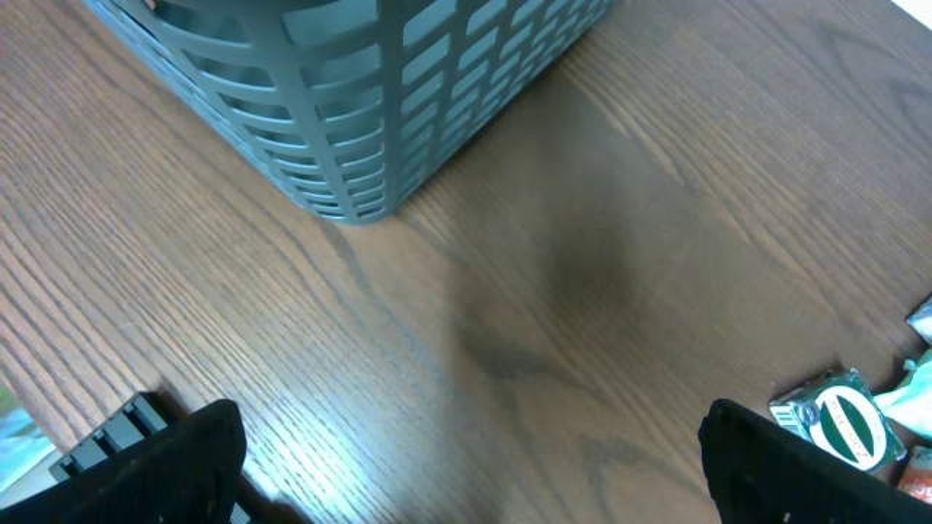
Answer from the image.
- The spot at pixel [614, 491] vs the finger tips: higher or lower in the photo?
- lower
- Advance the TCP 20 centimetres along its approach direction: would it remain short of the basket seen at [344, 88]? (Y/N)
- N
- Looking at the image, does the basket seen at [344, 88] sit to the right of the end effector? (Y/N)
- N
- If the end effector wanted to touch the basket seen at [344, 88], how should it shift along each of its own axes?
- 4.4 centimetres left, then 5.4 centimetres up, then 10.7 centimetres forward
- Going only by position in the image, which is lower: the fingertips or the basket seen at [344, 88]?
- the fingertips
